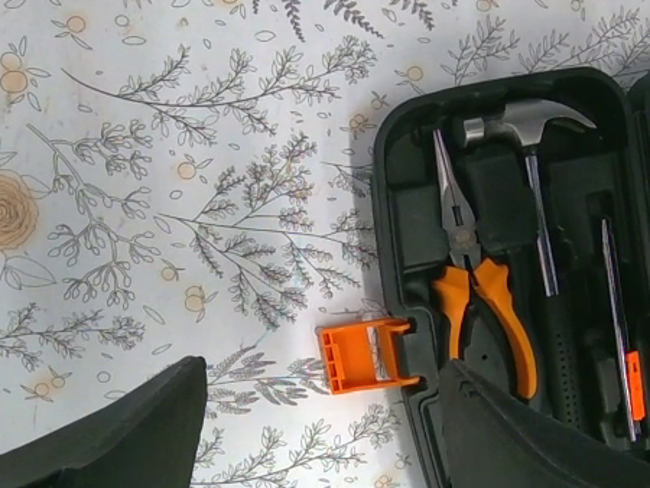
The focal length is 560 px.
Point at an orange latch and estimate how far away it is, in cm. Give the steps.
Location: (357, 351)
Edge pixels: (363, 323), (374, 387)
Span in the image = sqrt((374 - 363)^2 + (387 - 323)^2) = 65 px
True span: about 3.5 cm
Depth = focal length * true span / span in the image = 560 * 3.5 / 65 = 30.2 cm
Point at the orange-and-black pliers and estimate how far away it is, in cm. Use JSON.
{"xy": [470, 272], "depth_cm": 29.5}
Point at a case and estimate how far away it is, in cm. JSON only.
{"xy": [608, 171], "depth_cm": 29.7}
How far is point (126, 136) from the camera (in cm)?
28.5
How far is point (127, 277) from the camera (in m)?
0.29
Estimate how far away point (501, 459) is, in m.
0.10
